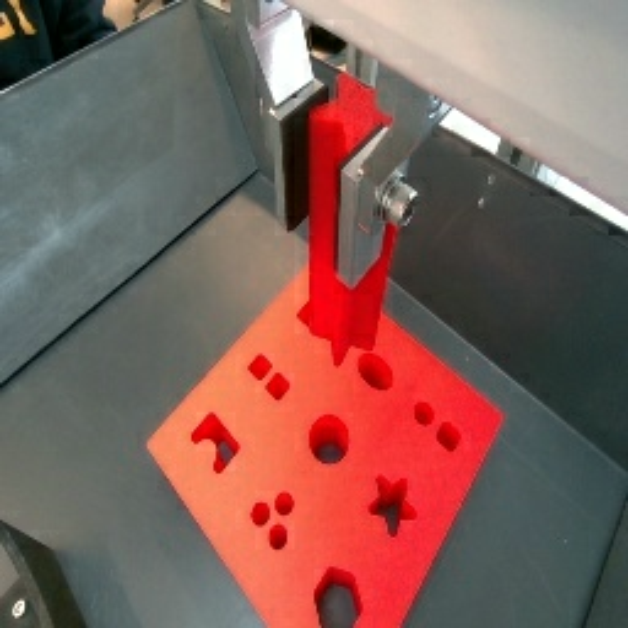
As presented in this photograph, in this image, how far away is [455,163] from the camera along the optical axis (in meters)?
0.369

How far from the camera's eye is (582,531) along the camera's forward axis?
344 mm

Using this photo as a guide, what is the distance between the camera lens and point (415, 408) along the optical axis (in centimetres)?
35.5

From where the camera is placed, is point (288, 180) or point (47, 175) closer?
point (288, 180)

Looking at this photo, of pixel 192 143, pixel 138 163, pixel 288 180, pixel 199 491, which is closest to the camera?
pixel 288 180

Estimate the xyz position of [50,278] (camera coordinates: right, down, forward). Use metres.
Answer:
(-0.310, -0.032, 0.458)

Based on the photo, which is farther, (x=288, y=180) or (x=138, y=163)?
(x=138, y=163)

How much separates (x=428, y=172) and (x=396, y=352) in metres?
0.143

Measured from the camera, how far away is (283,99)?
12.5 centimetres

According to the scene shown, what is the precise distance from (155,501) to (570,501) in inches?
15.52

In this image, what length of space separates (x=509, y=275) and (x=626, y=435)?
15.1 centimetres

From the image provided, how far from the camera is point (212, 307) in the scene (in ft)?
1.559

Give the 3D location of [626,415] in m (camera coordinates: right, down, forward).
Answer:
(0.292, 0.070, 0.346)

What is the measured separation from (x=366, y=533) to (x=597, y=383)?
24.3 cm

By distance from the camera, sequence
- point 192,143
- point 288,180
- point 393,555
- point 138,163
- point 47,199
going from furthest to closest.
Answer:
point 192,143
point 138,163
point 47,199
point 393,555
point 288,180

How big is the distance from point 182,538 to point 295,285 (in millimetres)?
219

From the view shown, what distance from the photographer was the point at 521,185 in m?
0.334

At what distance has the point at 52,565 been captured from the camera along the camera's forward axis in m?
0.333

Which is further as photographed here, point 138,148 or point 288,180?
point 138,148

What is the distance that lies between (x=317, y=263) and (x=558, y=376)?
33.2 cm

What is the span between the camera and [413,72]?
2.89 inches

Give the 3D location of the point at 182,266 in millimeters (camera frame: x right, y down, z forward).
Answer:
(-165, -47, 509)

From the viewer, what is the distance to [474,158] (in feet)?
1.162
